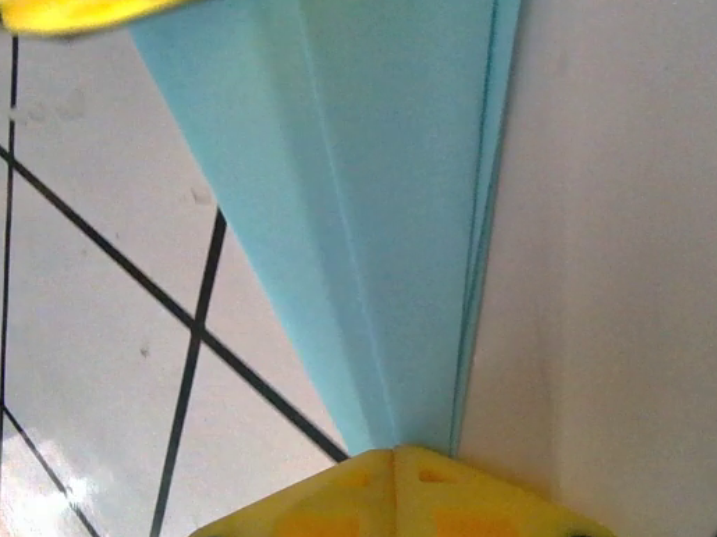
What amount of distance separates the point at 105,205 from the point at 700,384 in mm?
136

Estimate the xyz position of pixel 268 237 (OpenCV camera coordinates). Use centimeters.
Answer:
(-1.7, -0.6, 10.6)

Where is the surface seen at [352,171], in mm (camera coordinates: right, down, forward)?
(-1, -16, 90)

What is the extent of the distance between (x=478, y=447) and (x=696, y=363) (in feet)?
0.113

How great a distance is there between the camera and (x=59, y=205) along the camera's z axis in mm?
160

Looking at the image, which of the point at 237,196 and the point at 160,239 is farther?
the point at 160,239

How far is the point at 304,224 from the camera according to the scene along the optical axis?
9.9cm

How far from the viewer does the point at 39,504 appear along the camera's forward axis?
8.20 inches

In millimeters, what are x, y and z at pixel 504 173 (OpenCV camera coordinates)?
(20, -13, 75)

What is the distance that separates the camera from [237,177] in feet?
0.357

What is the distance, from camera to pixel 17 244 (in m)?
0.183

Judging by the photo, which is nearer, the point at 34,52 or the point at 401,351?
the point at 401,351

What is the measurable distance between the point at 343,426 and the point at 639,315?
57 millimetres

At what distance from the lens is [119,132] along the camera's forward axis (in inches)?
5.30

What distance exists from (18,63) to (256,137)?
0.104 m

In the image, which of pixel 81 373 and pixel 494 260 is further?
pixel 81 373

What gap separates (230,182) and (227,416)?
0.172 ft

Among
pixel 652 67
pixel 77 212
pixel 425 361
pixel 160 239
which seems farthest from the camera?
pixel 77 212

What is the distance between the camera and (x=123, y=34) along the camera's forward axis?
0.127m

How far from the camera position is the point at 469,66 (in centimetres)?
7.5

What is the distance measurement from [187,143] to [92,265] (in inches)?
2.23

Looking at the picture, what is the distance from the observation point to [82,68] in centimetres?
14.0

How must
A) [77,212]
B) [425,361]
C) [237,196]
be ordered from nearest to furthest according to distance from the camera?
[425,361], [237,196], [77,212]
